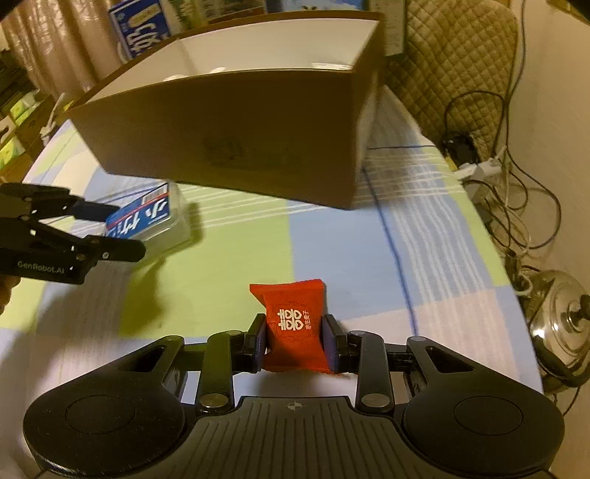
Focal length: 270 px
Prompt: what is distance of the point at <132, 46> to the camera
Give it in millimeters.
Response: 320 millimeters

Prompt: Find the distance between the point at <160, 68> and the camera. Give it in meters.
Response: 0.330 meters

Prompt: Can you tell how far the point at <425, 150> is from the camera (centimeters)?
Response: 25.4 centimeters

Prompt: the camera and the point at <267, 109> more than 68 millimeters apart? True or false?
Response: True

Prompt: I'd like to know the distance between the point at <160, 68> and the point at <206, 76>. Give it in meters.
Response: 0.305 meters

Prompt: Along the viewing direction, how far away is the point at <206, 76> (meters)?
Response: 0.146 meters

